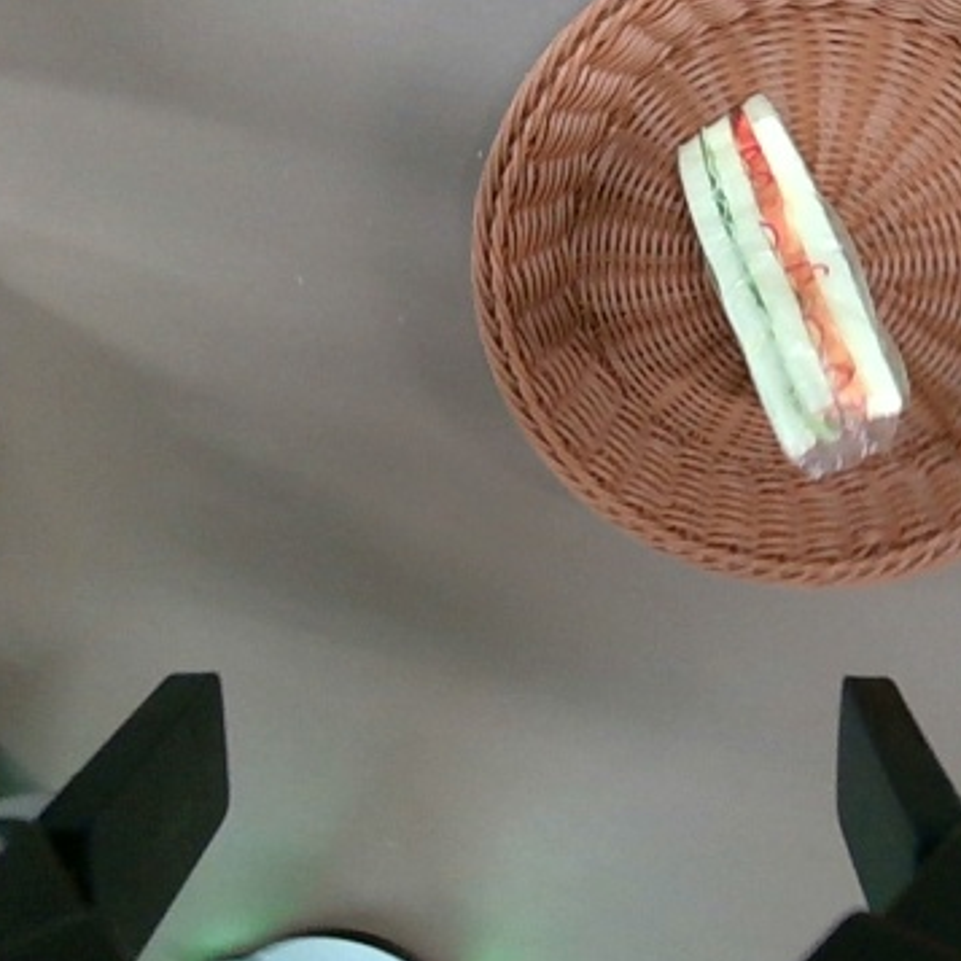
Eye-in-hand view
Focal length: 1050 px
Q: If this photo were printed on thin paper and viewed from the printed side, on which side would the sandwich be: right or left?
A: right
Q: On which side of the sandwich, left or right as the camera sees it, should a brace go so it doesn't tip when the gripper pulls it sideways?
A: left
